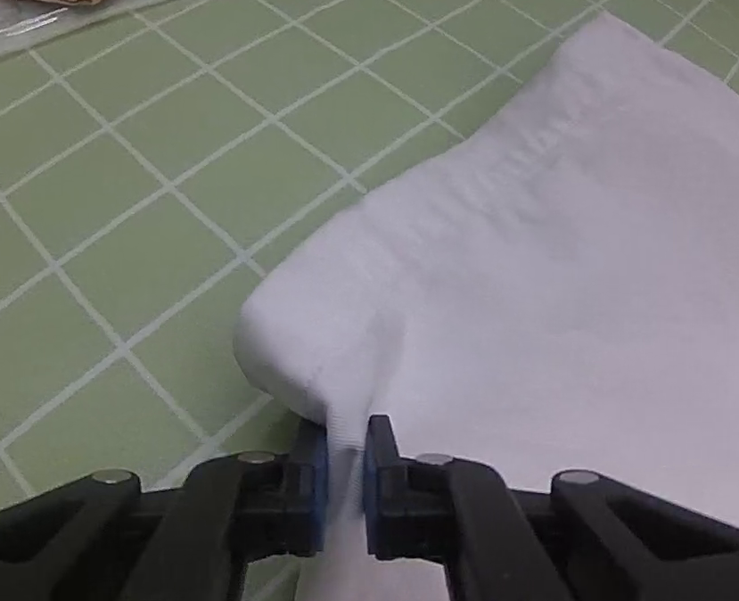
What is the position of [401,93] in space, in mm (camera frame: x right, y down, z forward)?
(13, -79, 242)

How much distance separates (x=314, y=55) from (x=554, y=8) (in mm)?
130

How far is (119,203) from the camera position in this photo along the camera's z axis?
0.654ft

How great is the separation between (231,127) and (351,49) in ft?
0.213

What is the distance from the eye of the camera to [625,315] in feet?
0.622

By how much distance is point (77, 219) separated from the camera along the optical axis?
194 millimetres

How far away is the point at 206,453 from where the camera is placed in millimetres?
165

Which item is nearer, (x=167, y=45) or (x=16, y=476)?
(x=16, y=476)

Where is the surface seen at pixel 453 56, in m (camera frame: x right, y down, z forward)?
(0.035, -0.101, 0.258)

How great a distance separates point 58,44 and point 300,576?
0.723ft

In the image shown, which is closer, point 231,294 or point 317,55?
point 231,294

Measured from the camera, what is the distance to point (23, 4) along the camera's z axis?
0.240 metres

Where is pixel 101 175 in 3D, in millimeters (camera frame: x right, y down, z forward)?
(-89, -41, 204)

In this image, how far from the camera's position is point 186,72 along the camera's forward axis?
23.2cm

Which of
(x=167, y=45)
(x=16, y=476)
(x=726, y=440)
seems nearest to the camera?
(x=16, y=476)

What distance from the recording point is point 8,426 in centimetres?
15.8

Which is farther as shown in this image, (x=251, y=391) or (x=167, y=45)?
(x=167, y=45)

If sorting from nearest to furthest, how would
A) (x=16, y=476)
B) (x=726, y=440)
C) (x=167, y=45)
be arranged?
(x=16, y=476) < (x=726, y=440) < (x=167, y=45)

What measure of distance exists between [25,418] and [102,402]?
2.3 centimetres

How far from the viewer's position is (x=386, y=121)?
233mm

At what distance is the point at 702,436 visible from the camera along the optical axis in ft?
0.567

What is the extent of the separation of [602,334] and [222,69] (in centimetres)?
16.7

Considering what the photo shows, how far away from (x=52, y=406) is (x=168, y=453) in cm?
3.6
